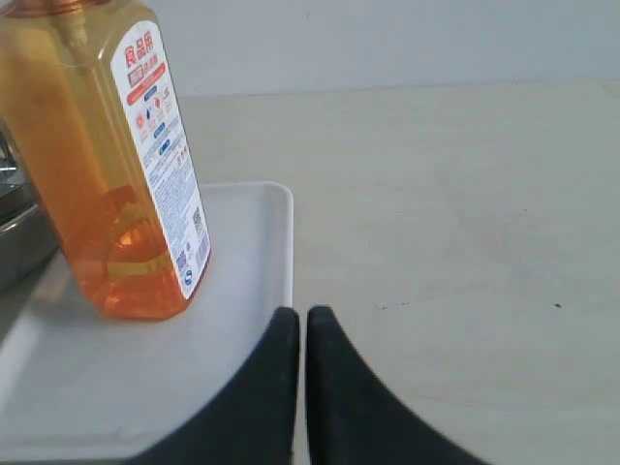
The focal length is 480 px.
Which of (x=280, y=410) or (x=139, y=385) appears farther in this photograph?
(x=139, y=385)

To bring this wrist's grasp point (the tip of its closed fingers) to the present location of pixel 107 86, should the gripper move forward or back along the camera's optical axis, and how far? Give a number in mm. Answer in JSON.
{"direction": "forward", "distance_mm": 128}

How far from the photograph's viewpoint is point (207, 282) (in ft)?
1.26

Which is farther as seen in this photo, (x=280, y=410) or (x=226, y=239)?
(x=226, y=239)

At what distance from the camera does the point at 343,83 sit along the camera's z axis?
0.68 m

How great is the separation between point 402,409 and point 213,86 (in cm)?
66.7

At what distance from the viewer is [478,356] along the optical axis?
315 mm

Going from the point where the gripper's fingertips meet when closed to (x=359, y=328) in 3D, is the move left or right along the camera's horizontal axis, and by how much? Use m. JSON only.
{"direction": "right", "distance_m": 0.037}

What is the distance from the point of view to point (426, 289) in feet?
1.20

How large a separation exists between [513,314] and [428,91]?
0.41 meters

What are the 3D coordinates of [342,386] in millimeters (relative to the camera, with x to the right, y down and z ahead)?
(6, 29, 80)

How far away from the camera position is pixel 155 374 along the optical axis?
0.32 m

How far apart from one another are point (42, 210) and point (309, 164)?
0.29 meters

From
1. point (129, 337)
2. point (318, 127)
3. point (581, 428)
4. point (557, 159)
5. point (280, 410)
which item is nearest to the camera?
point (280, 410)

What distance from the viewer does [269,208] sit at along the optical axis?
1.505 feet

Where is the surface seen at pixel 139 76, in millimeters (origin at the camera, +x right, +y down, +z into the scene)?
(-95, -76, 270)

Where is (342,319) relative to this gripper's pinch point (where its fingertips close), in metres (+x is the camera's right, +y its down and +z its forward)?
(0.025, 0.046, 0.227)

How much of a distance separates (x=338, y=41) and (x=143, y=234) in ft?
1.45

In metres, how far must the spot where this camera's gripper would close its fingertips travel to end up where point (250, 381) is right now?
0.04

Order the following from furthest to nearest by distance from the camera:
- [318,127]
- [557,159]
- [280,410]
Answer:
[318,127]
[557,159]
[280,410]

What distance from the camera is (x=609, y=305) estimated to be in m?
0.34

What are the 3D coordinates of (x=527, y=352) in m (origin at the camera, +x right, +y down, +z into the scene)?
(0.144, 0.092, 0.317)

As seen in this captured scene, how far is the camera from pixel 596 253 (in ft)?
1.28

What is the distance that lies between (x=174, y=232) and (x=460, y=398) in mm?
211

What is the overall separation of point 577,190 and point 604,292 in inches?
5.46

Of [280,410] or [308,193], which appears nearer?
[280,410]

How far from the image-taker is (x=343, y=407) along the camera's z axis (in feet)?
0.24
